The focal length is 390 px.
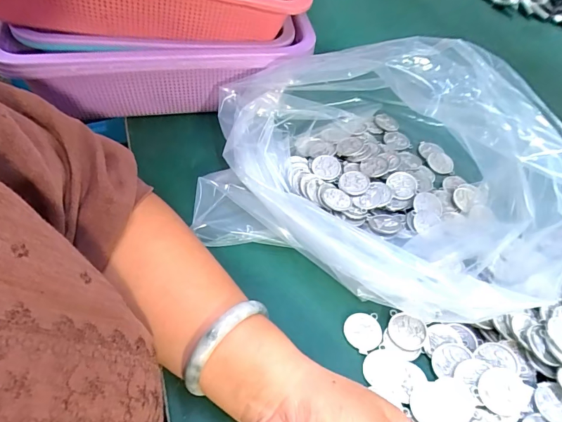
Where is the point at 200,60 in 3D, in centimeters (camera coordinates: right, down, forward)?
(-7.4, -13.8, 36.3)

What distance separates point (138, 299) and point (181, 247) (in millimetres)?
43

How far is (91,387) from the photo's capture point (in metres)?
0.168

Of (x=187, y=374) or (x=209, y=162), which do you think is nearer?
(x=187, y=374)

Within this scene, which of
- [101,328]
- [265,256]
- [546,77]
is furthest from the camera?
[546,77]

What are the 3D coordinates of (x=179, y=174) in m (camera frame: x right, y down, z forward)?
(-0.102, -0.036, 0.390)

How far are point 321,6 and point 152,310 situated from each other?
2.296 feet

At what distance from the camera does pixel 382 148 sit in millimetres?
432

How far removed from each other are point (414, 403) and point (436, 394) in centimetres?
1.7

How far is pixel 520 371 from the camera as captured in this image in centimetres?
27.0

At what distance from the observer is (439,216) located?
1.235ft

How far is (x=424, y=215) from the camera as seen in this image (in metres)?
0.373

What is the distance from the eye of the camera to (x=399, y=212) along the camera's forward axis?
381 millimetres

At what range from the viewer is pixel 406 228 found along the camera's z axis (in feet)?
1.188

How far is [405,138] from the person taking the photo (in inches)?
18.25

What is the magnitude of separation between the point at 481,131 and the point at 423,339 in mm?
167

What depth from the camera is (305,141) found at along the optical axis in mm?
415

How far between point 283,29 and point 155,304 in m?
0.297

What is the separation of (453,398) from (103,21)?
411 millimetres

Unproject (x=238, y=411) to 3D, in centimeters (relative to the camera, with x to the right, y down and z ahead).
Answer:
(-2.5, 11.6, 22.3)

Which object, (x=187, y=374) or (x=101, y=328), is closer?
(x=101, y=328)

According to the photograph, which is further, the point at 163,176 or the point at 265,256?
the point at 163,176

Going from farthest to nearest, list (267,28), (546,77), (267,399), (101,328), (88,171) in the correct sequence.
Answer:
(546,77)
(267,28)
(88,171)
(267,399)
(101,328)
